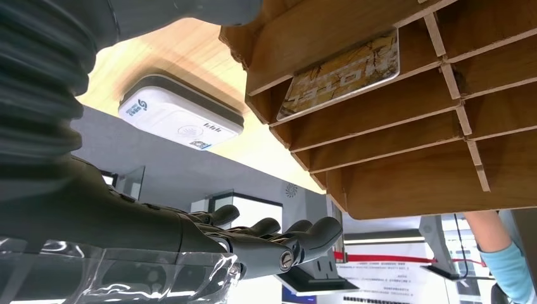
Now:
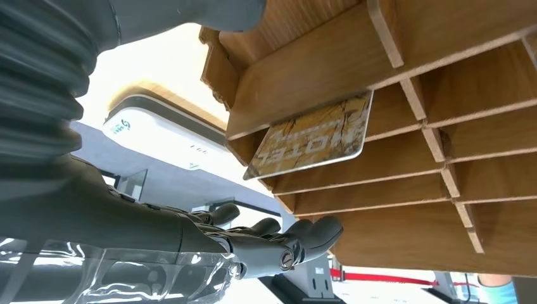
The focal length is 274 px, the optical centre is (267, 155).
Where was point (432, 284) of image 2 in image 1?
[431, 262]
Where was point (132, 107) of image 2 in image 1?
[149, 86]
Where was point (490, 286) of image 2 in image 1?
[490, 252]
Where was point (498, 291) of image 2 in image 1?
[498, 256]
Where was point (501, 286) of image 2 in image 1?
[500, 251]
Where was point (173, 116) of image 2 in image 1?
[188, 94]
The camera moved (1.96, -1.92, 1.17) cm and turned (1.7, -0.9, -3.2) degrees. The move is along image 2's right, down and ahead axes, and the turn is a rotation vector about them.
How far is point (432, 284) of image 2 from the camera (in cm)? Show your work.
Same point in image 1: (431, 262)
Lens distortion: small
With the camera's turn undone = (431, 262) rotated by (-1.7, 0.9, 3.2) degrees = (432, 282)
Disparity in y = 282 − 284 = -2 px, too small to triangulate
Depth ≈ 285.5 cm
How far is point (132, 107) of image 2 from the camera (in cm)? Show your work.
Same point in image 1: (149, 86)
Lens distortion: small
With the camera's turn undone = (149, 86) rotated by (-1.7, 0.9, 3.2) degrees = (159, 89)
Disparity in x = 159 − 132 = 27 px
Pixels from centre = 159 − 267 = -108 px
Depth = (focal length × move right − pixels from centre × move ahead) ÷ disparity = (274 × 1.96 − (-108) × 1.17) ÷ 27 = (537.04 − (-126.36)) ÷ 27 = 663.4 ÷ 27 = 24.6 cm
